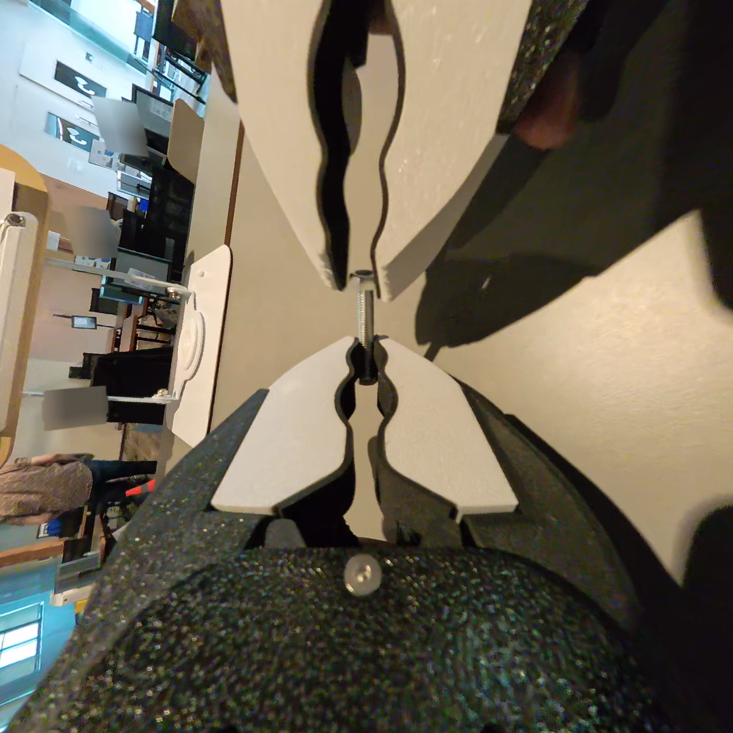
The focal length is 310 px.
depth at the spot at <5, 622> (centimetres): 468.2
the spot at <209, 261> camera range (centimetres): 37.0
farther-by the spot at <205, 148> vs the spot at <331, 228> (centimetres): 36.9
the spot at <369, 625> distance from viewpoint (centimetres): 4.5
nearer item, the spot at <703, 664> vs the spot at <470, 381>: spot at <703, 664>
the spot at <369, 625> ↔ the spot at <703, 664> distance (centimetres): 9.4
